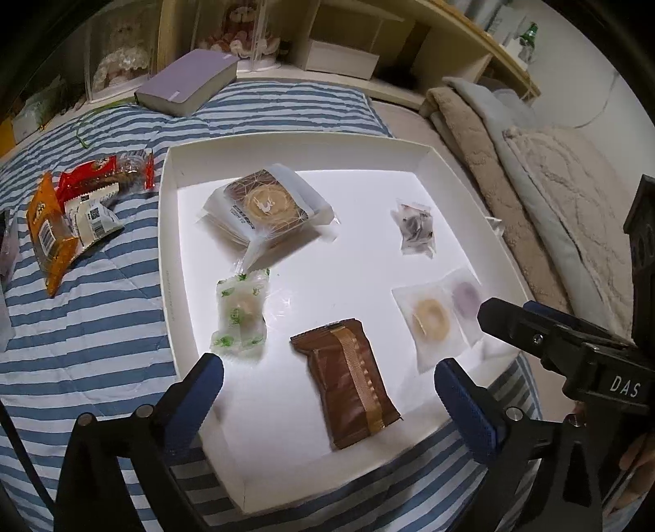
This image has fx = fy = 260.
[request] Which is narrower in reality: the green-printed packet or the brown wrapped bar?
[reply] green-printed packet
[request] Which direction, right or left, gets the green-printed packet over to the brown wrapped bar?
[reply] right
[request] Which direction on screen, down or up, brings the green-printed packet to the small dark-candy bag at (x=414, y=227)?
[reply] up
[request] From the camera's view, to reach the small dark-candy bag at (x=414, y=227), which way must the white shallow box at (x=168, y=229) travel horizontally?
[reply] right
[request] Which is it in the photo: is the brown wrapped bar up or down from the white shallow box at (x=168, y=229)?
[reply] down
[request] With respect to the camera, is the small dark-candy bag at (x=414, y=227) moved farther or closer when it's brought to the green-printed packet?
[reply] closer
[request] Is the small dark-candy bag at (x=414, y=227) closer to the camera or farther from it than the brown wrapped bar?
[reply] farther
